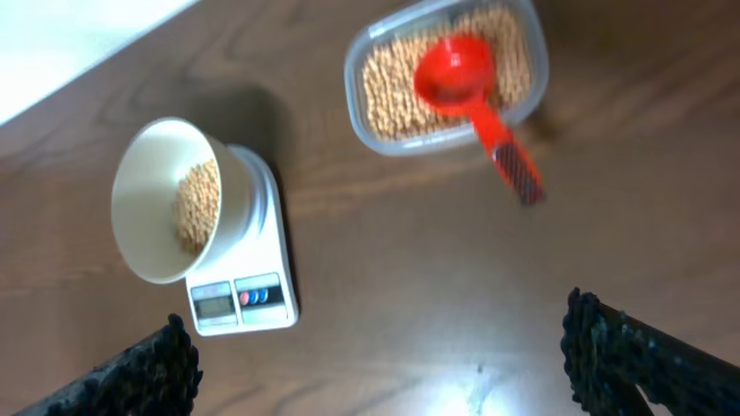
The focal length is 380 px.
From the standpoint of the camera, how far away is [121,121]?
58.9 cm

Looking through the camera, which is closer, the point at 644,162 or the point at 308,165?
the point at 644,162

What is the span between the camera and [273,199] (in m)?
0.425

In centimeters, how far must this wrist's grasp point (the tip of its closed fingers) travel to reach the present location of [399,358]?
29.9

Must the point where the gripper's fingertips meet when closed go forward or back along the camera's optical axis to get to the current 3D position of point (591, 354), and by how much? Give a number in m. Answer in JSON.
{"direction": "back", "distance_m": 0.019}

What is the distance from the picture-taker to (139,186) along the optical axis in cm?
43.2

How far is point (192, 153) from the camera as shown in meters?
0.437

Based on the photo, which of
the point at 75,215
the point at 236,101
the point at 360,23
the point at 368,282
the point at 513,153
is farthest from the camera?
the point at 75,215

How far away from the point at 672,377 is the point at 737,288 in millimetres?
301

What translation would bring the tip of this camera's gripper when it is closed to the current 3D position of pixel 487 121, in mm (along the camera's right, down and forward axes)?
(89, -97, 181)

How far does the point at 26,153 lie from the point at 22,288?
10.06 inches

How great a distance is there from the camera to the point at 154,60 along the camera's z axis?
56.6 centimetres

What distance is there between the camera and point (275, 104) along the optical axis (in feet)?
1.506

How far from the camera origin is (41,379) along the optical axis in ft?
2.072

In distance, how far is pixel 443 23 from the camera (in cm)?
31.8

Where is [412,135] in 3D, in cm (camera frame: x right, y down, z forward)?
(4.0, -6.1, 32.6)

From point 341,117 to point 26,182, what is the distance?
684 millimetres

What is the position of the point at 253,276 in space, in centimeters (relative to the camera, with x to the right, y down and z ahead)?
(-12.9, 8.1, 42.8)

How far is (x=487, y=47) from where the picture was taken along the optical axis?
0.292 meters

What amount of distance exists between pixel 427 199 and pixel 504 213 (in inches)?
2.89

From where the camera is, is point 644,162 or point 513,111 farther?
point 644,162

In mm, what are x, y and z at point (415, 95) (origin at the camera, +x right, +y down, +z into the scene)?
(44, -99, 336)

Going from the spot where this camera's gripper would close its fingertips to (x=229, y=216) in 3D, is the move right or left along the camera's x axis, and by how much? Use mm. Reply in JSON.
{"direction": "left", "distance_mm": 132}

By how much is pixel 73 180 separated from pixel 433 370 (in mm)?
662

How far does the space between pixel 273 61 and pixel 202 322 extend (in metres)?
0.336

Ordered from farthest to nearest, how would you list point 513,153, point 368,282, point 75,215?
point 75,215 → point 368,282 → point 513,153

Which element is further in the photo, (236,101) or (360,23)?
(236,101)
